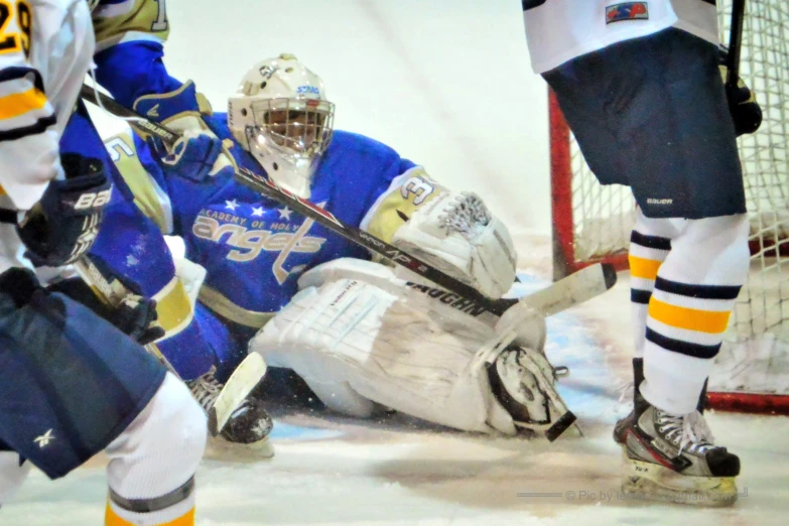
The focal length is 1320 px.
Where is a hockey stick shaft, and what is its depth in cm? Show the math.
Pixel: (380, 246)
Edges: (82, 93), (585, 298)
Size in pixels = sqrt((585 - 82)^2 + (298 - 93)^2) = 543 px
True size: about 121.2 cm
Distance from the camera = focal length * true size / size in pixels = 1320 * 121.2 / 543 = 294.6 cm
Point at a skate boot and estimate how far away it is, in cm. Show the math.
Pixel: (673, 456)
Edges: (622, 419), (735, 501)
Size in pixels = sqrt((735 - 622)^2 + (501 - 419)^2) = 140 px
True size: about 25.9 cm
Distance from the camera = focal length * true size / size in pixels = 1320 * 25.9 / 140 = 244.2 cm
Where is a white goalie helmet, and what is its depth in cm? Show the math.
Pixel: (283, 121)
Edges: (268, 59), (301, 196)
Size in pixels = sqrt((301 - 268)^2 + (196 - 59)^2) = 141 px
True size: about 33.0 cm
Distance from the camera = focal length * true size / size in pixels = 1320 * 33.0 / 141 = 308.9 cm
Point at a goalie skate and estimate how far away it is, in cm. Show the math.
Pixel: (530, 391)
Edges: (502, 352), (560, 433)
Size in pixels = sqrt((560 - 502)^2 + (433 - 352)^2) = 100 px
True size: about 21.2 cm
Distance from the camera = focal length * true size / size in pixels = 1320 * 21.2 / 100 = 279.8 cm
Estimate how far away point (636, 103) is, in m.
2.33
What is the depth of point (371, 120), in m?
3.76
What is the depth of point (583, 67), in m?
2.40
